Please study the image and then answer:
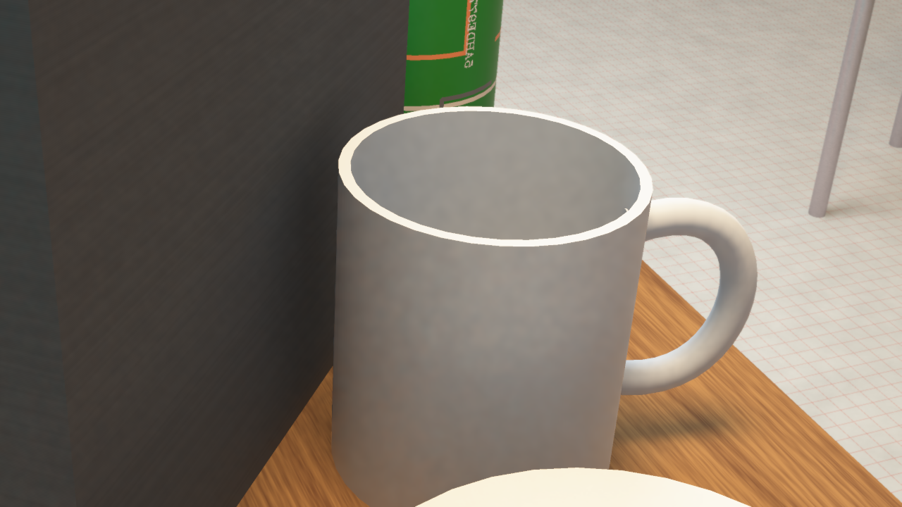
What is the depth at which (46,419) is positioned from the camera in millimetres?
247

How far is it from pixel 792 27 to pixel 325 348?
2815mm

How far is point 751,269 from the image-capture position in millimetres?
354

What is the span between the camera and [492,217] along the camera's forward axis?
1.238ft

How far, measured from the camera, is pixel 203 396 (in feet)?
1.006

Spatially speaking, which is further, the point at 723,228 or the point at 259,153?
the point at 723,228

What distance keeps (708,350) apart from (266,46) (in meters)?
0.149

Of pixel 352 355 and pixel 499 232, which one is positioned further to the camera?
pixel 499 232

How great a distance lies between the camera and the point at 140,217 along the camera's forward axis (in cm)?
25.7

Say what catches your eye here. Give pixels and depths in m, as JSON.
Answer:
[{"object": "mug", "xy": [500, 315], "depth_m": 0.305}]

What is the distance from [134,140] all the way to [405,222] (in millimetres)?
74

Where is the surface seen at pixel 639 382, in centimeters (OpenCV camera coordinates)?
(5.2, 3.6, 36.6)

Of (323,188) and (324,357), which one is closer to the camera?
(323,188)

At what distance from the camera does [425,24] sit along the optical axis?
45.6 centimetres

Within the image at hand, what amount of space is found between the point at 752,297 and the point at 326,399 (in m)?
0.125

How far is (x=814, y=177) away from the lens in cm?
233.4

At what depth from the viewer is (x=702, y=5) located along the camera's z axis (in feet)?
10.260

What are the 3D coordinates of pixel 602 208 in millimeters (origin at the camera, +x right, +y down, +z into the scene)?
(41, -12, 356)
